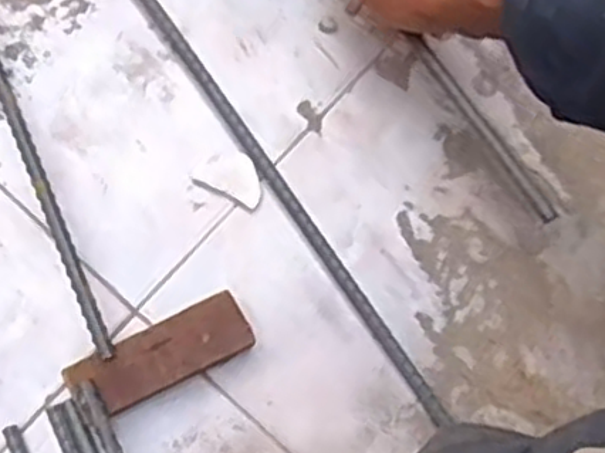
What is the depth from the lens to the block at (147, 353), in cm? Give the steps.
Opposite edges: (70, 388), (238, 306)
Actual span across the view ≈ 12.9 cm
Span in pixels = √((238 − 70)² + (388 − 306)²) = 187 px
Focal length ≈ 890 px
Depth = focal length × actual span / span in pixels = 890 × 12.9 / 187 = 61.4 cm
